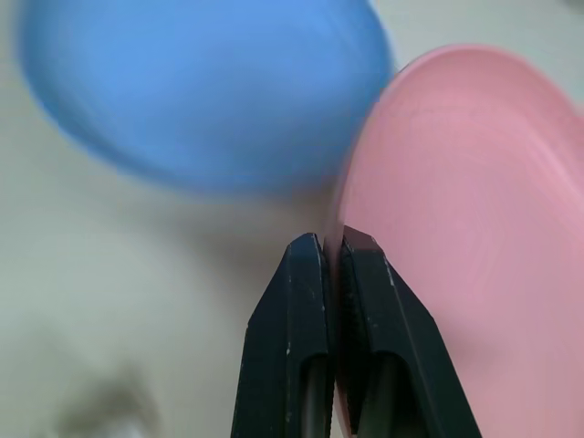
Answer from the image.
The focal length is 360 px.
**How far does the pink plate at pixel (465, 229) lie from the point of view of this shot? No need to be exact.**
14 centimeters.

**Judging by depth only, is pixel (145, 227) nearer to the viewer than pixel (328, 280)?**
Nope.

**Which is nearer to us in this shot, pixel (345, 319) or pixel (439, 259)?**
Pixel (345, 319).

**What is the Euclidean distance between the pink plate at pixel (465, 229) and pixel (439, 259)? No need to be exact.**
2 centimeters.

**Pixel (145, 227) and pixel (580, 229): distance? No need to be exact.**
22 centimeters.

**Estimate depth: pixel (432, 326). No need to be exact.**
6 centimeters.

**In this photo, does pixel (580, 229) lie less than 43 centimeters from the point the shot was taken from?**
Yep.

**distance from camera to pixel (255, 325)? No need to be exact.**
7 centimeters.

